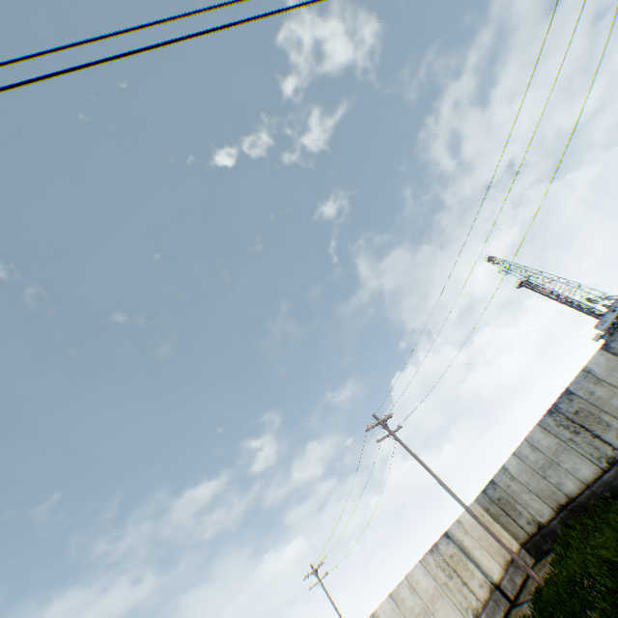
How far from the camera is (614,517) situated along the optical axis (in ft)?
37.6

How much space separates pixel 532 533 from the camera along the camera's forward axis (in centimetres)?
1680

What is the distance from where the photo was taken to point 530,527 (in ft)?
55.2

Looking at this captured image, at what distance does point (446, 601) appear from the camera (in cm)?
1461

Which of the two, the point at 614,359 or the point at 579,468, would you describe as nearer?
the point at 614,359

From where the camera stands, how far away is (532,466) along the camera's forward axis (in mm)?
16219

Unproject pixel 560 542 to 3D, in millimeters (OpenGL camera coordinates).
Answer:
(11537, -10695, -14172)

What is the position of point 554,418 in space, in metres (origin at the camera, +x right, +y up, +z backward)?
(11.98, -5.34, -15.06)

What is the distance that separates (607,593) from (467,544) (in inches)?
409

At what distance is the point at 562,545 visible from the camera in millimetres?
14070

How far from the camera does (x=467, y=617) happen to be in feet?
46.7

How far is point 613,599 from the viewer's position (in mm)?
7539

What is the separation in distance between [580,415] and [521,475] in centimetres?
490

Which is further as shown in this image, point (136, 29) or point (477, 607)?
point (477, 607)

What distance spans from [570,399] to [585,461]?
2929 mm

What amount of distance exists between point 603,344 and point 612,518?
263 inches

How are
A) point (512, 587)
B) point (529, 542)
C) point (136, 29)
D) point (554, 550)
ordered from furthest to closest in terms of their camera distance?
point (529, 542)
point (512, 587)
point (554, 550)
point (136, 29)

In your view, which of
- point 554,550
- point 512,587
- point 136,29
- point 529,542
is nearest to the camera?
point 136,29

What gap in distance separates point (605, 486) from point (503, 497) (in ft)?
17.2

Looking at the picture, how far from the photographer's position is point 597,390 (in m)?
13.6

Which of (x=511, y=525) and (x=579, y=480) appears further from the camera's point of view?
(x=511, y=525)

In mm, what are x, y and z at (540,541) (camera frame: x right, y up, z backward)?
(12349, -12401, -16500)

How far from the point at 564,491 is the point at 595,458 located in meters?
2.54
